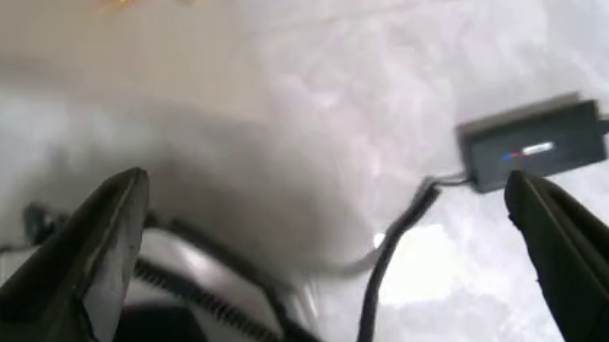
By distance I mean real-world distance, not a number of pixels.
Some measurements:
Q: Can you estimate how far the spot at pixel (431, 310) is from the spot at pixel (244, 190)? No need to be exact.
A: Approximately 36cm
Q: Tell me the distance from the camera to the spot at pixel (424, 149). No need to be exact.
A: Approximately 75cm
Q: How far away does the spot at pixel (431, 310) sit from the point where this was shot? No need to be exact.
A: Approximately 75cm
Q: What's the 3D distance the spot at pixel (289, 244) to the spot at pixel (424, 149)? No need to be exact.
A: Approximately 26cm
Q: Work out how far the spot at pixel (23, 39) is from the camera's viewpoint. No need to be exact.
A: Approximately 77cm
